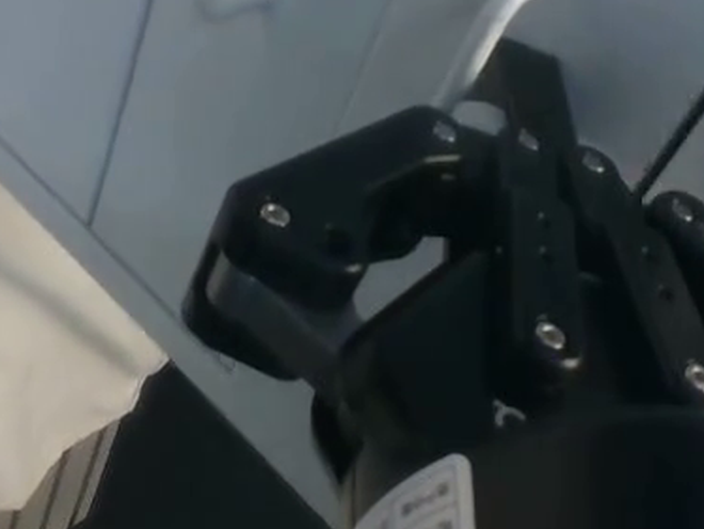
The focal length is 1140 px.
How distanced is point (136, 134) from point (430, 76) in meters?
0.124

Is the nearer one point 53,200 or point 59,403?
point 53,200

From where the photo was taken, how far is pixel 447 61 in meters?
0.273

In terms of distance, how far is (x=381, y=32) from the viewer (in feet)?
0.933

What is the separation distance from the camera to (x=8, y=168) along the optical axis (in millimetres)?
424

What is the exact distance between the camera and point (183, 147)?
0.353 metres

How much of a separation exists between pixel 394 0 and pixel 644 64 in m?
0.068

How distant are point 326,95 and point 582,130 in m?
0.078

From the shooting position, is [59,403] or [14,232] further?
[59,403]

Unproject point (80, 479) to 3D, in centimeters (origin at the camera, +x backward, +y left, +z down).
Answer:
(-106.1, 25.1, 19.8)

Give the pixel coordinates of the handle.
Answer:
(507, 14)

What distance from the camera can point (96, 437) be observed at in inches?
40.18

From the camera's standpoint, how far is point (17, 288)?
2.406ft

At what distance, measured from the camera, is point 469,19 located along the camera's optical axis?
26.5 cm

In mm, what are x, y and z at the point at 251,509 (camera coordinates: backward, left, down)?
(-1119, 98, 239)

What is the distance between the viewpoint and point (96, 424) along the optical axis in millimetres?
982

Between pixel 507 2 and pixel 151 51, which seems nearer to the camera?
pixel 507 2

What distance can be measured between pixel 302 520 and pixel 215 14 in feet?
2.832
